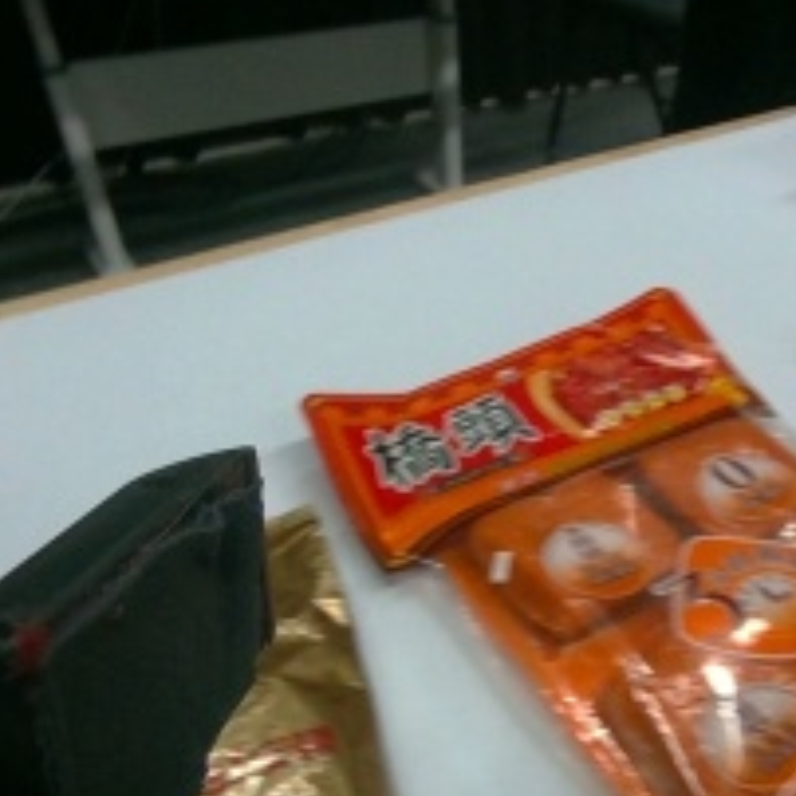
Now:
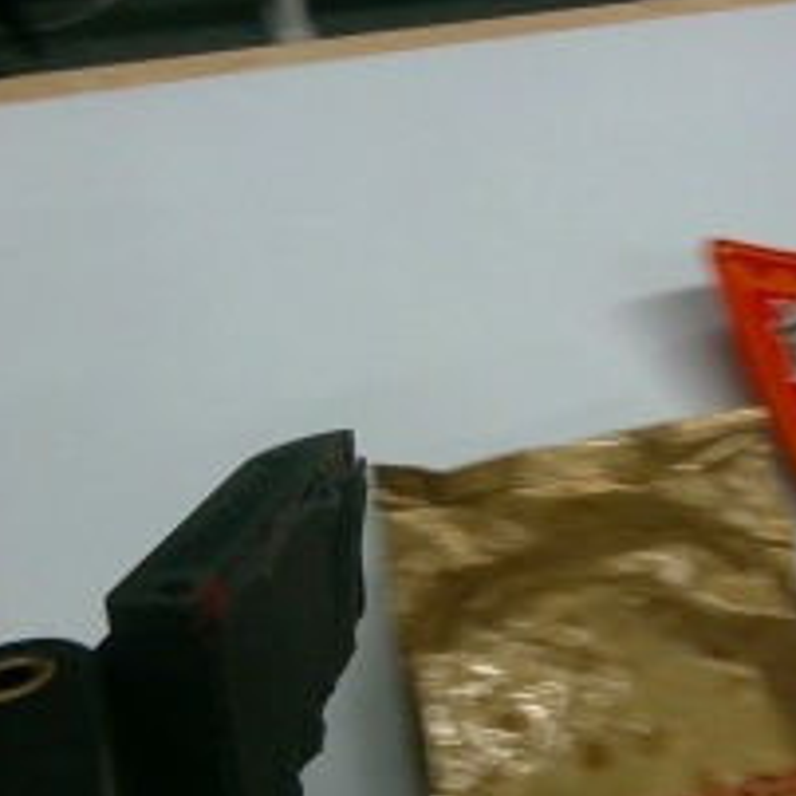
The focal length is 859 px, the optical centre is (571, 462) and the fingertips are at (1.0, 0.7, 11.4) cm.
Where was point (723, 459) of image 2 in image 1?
[295, 544]
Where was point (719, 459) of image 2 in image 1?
[293, 544]
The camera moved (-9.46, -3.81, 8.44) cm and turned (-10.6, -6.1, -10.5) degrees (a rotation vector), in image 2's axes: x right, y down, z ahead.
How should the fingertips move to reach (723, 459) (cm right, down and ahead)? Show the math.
Match in image 1: (295, 544)
Lens distortion: small
With the camera's turn undone = (295, 544) rotated by (10.6, 6.1, 10.5) degrees = (396, 343)
Disparity in x = 396 − 723 = -327 px
Pixels from centre = 396 − 571 = -175 px
Depth = (focal length × move right − pixels from centre × move ahead) / disparity = (859 × (-9.46) − (-175) × 8.44) / (-327) = (-8126.14 − (-1477)) / (-327) = -6649.14 / (-327) = 20.3 cm
Right of the camera = (x − centre x) × depth / focal length = (723 − 571) × 20.3 / 859 = 3.6 cm
Down from the camera = (y − centre y) × depth / focal length = (459 − 462) × 20.3 / 859 = -0.1 cm
Offset = (right, down, depth) − fingertips = (3.6, -0.1, 20.3) − (1.0, 0.7, 11.4) = (2.6, -0.8, 8.9) cm
Is that point where the fingertips would close? no
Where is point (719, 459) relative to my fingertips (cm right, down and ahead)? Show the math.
Match in image 1: (293, 544)
Lens distortion: small
With the camera's turn undone = (293, 544) rotated by (10.6, 6.1, 10.5) degrees = (394, 343)
Disparity in x = 394 − 719 = -325 px
Pixels from centre = 394 − 571 = -177 px
Depth = (focal length × move right − pixels from centre × move ahead) / disparity = (859 × (-9.46) − (-177) × 8.44) / (-325) = (-8126.14 − (-1493.88)) / (-325) = -6632.26 / (-325) = 20.4 cm
Right of the camera = (x − centre x) × depth / focal length = (719 − 571) × 20.4 / 859 = 3.5 cm
Down from the camera = (y − centre y) × depth / focal length = (459 − 462) × 20.4 / 859 = -0.1 cm
Offset = (right, down, depth) − fingertips = (3.5, -0.1, 20.4) − (1.0, 0.7, 11.4) = (2.5, -0.8, 9.0) cm
Is that point where the fingertips would close? no
